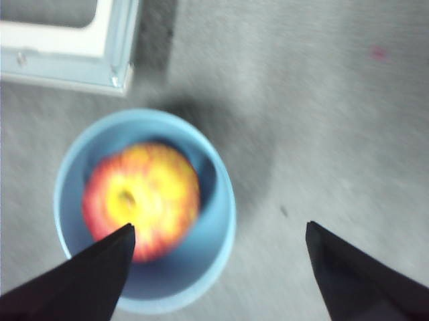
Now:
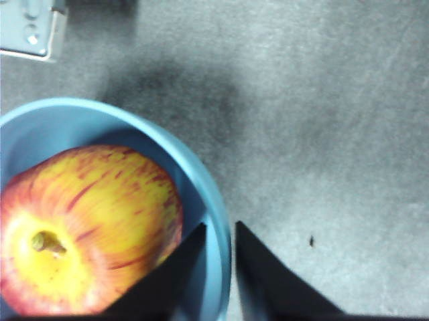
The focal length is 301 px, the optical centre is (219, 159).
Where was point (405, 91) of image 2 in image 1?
[331, 112]
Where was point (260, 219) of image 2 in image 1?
[249, 197]
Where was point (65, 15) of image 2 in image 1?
[132, 67]
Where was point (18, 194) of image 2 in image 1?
[110, 164]
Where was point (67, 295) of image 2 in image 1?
[137, 225]
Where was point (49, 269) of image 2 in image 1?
[125, 211]
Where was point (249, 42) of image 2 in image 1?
[237, 85]
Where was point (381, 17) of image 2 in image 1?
[314, 71]
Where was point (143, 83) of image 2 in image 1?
[171, 110]
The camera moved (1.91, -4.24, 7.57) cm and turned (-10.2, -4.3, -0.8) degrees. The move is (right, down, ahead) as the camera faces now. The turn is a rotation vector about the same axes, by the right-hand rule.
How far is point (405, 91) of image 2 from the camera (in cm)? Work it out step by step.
In image 1: (331, 112)
Lens distortion: small
With the camera's turn undone = (331, 112) rotated by (10.2, 4.3, 0.8) degrees = (365, 54)
Disparity in x = 365 − 405 = -40 px
Pixels from centre = 365 − 219 = 146 px
Depth = (focal length × move right − pixels from centre × move ahead) ÷ disparity = (301 × 1.91 − 146 × 7.57) ÷ (-40) = (574.91 − 1105.22) ÷ (-40) = -530.31 ÷ (-40) = 13.3 cm
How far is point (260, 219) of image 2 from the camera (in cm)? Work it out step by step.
In image 1: (249, 197)
Lens distortion: small
With the camera's turn undone = (249, 197) rotated by (10.2, 4.3, 0.8) degrees = (272, 144)
Disparity in y = 144 − 219 = -75 px
Pixels from centre = 144 − 159 = -15 px
Depth = (focal length × move down − pixels from centre × move ahead) ÷ disparity = (301 × (-4.24) − (-15) × 7.57) ÷ (-75) = (-1276.24 − (-113.55)) ÷ (-75) = -1162.69 ÷ (-75) = 15.5 cm
